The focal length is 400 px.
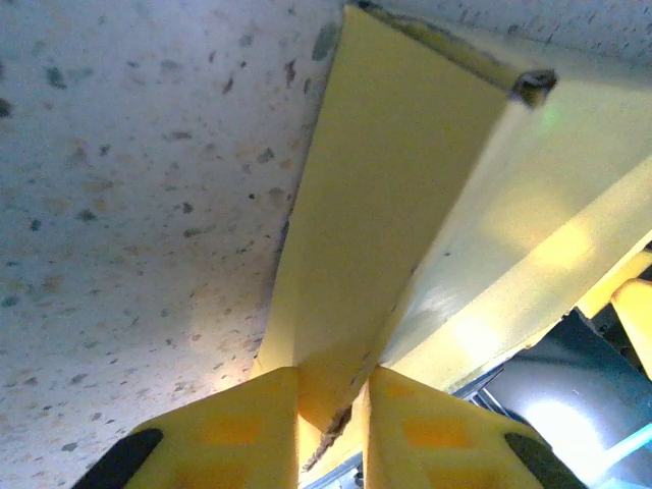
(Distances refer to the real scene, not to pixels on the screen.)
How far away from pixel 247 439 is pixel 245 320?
3.8 centimetres

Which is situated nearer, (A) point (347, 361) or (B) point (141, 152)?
(B) point (141, 152)

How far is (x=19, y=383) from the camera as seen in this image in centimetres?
7.0

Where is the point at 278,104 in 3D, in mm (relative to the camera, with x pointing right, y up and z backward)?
(-7, 22, -61)

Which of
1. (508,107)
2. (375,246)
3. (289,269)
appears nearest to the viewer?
(508,107)

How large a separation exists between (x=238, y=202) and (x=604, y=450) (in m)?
0.856

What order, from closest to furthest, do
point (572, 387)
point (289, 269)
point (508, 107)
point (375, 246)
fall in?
point (508, 107) → point (375, 246) → point (289, 269) → point (572, 387)

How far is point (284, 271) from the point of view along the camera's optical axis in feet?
0.290

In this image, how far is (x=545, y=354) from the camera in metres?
0.731

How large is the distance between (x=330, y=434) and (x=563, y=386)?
0.779 meters

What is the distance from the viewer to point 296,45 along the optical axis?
0.056 m

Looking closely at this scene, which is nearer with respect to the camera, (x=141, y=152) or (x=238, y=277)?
(x=141, y=152)

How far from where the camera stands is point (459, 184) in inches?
2.03

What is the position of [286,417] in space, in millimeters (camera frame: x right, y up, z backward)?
(-7, -30, -68)

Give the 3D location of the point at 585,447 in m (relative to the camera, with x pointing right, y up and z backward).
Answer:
(0.457, -0.359, -0.691)

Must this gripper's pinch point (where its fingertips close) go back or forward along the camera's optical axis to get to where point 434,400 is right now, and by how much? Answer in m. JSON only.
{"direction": "back", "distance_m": 0.021}

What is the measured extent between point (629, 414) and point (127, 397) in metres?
0.816

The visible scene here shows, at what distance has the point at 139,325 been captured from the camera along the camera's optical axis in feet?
0.256

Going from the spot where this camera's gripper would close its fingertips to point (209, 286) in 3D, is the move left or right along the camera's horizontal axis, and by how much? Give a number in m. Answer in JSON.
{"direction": "left", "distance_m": 0.025}

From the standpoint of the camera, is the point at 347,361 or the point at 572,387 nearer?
the point at 347,361

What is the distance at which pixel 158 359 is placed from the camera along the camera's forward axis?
90mm

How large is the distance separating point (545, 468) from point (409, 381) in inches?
1.15

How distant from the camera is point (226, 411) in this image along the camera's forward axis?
0.232ft

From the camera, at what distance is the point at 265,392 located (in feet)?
0.250

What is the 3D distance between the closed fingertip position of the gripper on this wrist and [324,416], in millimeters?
7

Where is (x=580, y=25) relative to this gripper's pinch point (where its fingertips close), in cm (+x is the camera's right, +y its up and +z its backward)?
(6.0, 8.6, -0.1)

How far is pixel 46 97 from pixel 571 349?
0.835 m
